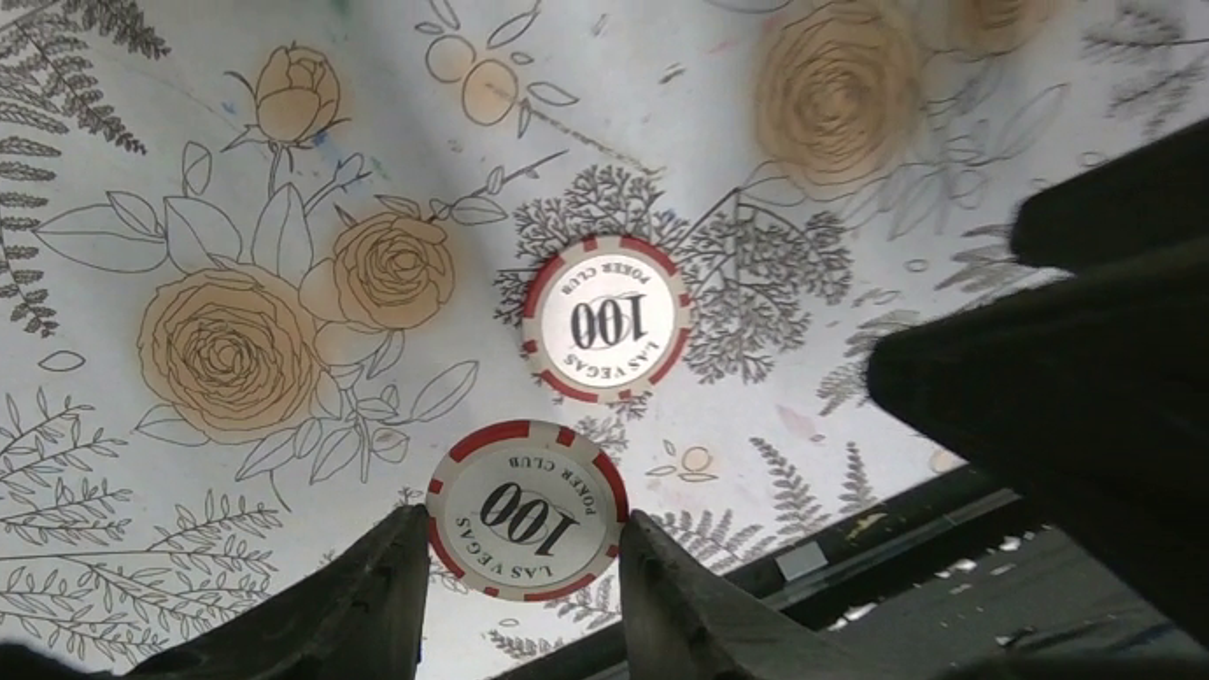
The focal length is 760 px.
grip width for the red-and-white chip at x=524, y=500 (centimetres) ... 3.8
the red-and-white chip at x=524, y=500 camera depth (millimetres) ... 144
